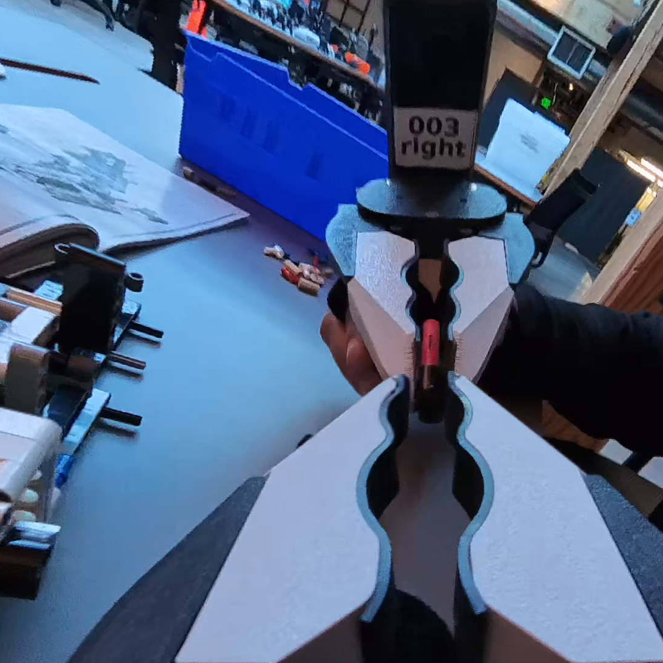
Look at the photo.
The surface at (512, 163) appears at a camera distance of 385.7 cm.
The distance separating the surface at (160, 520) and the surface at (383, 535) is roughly 13.9 cm.
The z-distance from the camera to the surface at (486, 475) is 8.9 cm.
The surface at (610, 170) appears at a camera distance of 481.6 cm.
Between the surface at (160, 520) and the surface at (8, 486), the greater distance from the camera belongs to the surface at (160, 520).
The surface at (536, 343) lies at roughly 36.0 cm from the camera.
